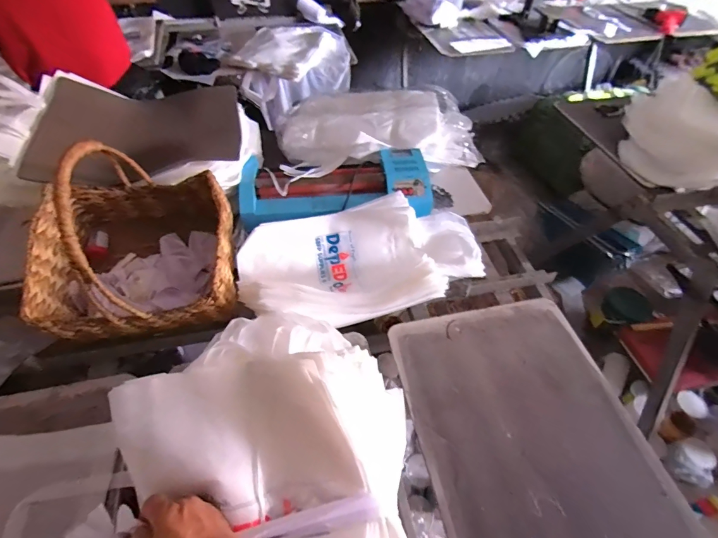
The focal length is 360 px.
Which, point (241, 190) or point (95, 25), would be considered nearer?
point (241, 190)

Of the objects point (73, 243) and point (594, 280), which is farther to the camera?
point (594, 280)

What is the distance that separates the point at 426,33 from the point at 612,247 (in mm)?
1566

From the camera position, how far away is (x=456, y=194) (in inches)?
43.01

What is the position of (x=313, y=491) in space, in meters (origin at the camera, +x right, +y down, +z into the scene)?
(-0.056, 0.277, 0.448)

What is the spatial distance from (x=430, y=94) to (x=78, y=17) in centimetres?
116.8

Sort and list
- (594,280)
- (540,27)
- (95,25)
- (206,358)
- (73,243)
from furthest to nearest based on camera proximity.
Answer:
(540,27), (594,280), (95,25), (73,243), (206,358)

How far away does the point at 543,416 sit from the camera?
2.169ft

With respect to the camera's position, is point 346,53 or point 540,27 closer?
point 346,53

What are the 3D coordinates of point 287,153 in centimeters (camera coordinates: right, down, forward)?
(-22.0, -35.4, 110.4)

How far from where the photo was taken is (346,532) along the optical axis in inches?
16.18

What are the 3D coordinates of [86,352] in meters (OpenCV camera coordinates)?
(-0.563, 0.172, 0.743)

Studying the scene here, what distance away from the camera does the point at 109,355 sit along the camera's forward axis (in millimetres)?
765

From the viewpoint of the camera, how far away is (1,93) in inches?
34.12

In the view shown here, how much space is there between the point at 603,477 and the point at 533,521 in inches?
5.58

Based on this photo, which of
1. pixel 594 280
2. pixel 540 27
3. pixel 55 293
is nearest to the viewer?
pixel 55 293

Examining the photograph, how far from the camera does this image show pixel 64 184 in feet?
1.76

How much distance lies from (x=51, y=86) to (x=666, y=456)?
2.20 meters

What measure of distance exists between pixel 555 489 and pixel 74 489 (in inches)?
31.01

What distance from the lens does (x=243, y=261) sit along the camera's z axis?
2.606ft

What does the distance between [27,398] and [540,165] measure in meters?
2.63

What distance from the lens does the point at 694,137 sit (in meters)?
1.01

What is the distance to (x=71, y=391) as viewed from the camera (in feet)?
2.27
